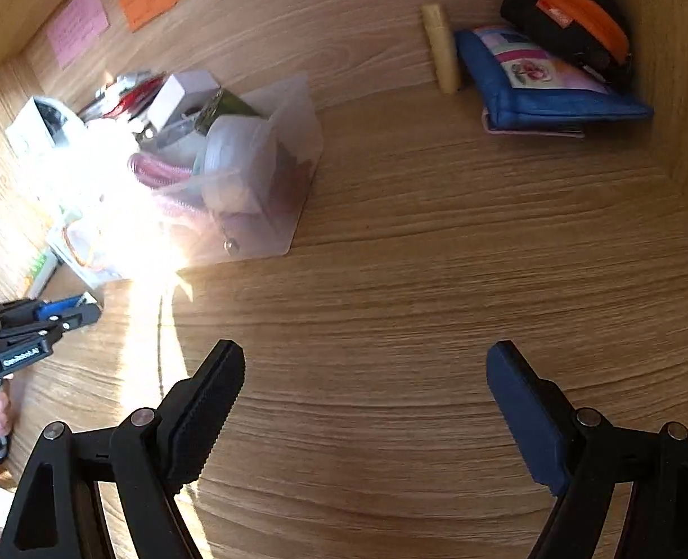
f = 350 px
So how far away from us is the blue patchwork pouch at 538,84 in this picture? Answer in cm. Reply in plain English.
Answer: 17.8 cm or so.
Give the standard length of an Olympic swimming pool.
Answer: 50 metres
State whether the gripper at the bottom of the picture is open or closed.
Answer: The gripper is open, with its two fingers spread wide apart.
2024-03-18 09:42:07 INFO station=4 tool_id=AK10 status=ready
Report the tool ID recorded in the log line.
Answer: The tool ID is AK10.
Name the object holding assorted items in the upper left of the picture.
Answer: A translucent plastic bin
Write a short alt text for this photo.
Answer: Robot gripper over a sunlit wooden surface
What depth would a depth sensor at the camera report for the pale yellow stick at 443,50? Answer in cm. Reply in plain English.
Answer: About 28.1 cm from the camera.
